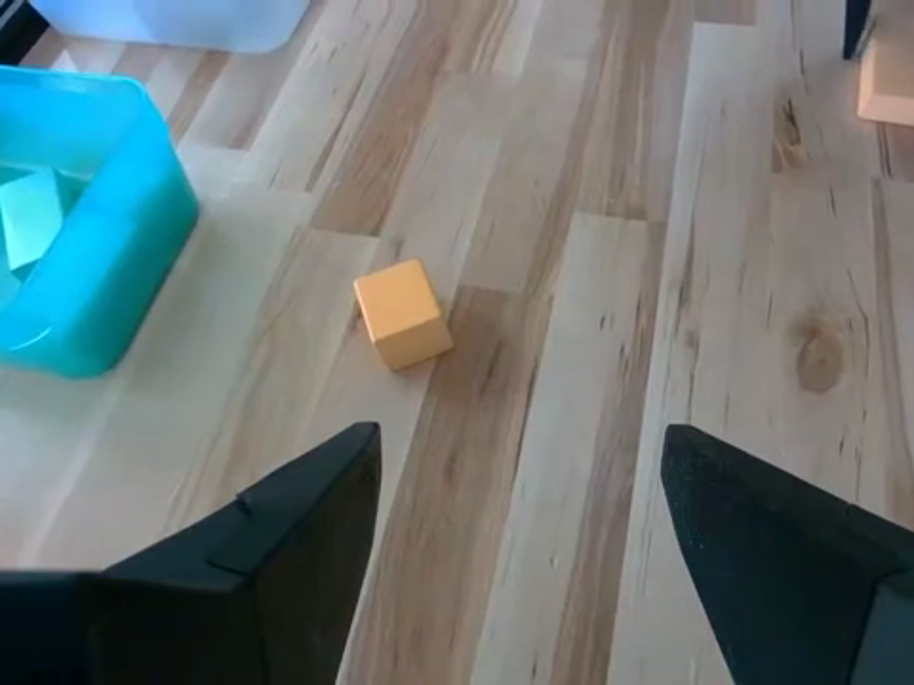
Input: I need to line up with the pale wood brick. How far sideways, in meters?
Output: Right: 0.192 m
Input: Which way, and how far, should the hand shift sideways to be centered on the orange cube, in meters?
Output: Left: 0.041 m
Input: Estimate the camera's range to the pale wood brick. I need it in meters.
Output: About 0.291 m
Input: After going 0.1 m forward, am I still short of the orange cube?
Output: Yes
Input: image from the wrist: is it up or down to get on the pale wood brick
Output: Up
